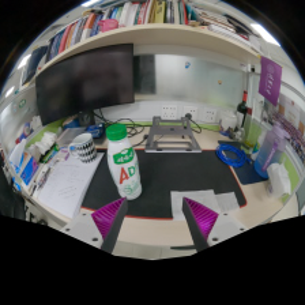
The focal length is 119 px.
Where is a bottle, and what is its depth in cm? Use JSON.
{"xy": [124, 161], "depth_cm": 22.7}
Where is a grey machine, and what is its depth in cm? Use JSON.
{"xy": [172, 131], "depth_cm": 53.5}
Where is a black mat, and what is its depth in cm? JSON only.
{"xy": [177, 180], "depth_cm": 36.1}
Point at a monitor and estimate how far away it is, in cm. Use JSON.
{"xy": [85, 85], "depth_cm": 42.2}
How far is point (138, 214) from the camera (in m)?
0.274
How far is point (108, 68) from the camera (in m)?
0.414
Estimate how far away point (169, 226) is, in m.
0.247
